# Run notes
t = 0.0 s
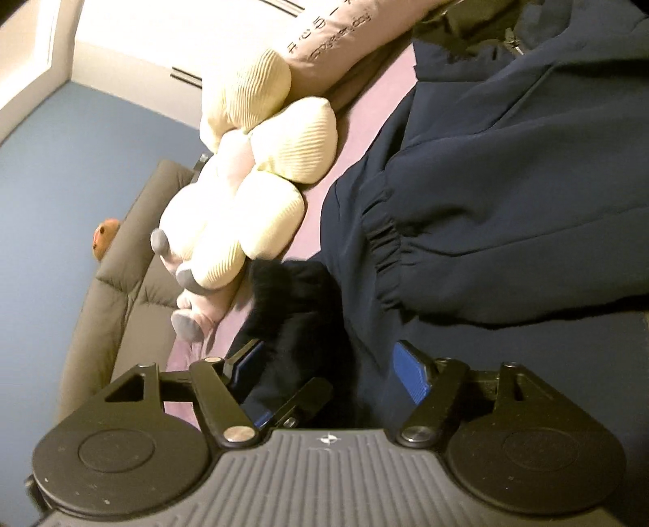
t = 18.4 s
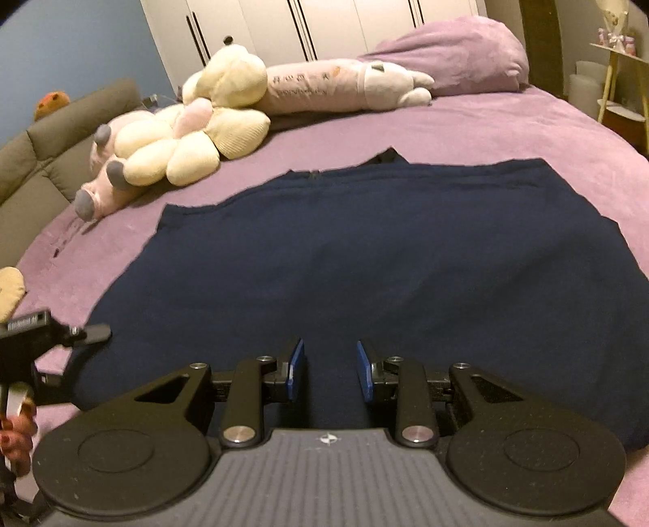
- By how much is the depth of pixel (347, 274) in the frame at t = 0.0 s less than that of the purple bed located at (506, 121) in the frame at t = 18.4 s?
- 27.8 centimetres
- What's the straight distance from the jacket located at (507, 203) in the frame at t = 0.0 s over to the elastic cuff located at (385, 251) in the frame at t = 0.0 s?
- 9.1 centimetres
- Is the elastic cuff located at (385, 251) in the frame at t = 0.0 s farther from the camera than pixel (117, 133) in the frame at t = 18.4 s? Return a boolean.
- false
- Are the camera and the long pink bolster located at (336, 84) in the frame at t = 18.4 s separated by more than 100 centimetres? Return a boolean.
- false
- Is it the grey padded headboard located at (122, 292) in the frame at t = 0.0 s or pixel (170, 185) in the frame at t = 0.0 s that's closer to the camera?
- the grey padded headboard located at (122, 292) in the frame at t = 0.0 s
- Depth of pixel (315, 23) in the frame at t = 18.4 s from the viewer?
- 155.7 centimetres
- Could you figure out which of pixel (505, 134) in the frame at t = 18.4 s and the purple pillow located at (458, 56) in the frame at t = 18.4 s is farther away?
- the purple pillow located at (458, 56) in the frame at t = 18.4 s
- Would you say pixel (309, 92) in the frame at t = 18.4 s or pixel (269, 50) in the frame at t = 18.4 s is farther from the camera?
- pixel (269, 50) in the frame at t = 18.4 s
